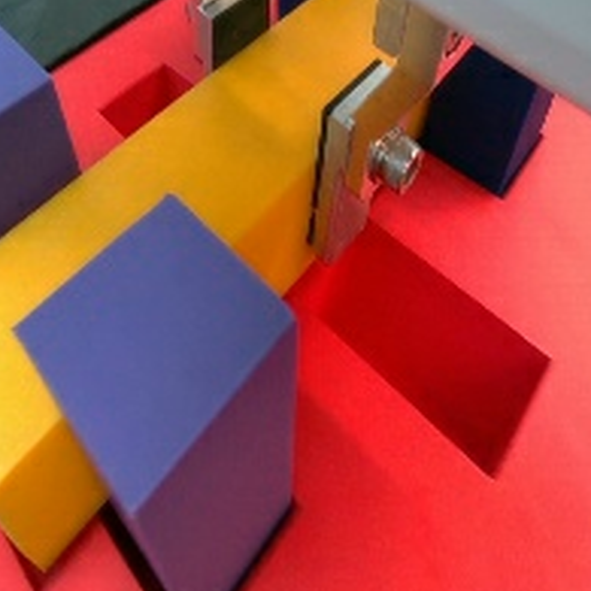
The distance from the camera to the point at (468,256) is 5.9 inches.
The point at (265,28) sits 5.4 inches from the camera.
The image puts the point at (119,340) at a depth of 2.6 inches.
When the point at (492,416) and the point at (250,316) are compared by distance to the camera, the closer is the point at (250,316).
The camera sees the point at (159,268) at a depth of 2.8 inches.
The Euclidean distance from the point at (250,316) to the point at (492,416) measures 4.5 inches.
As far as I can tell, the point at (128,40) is 8.0 inches from the camera.
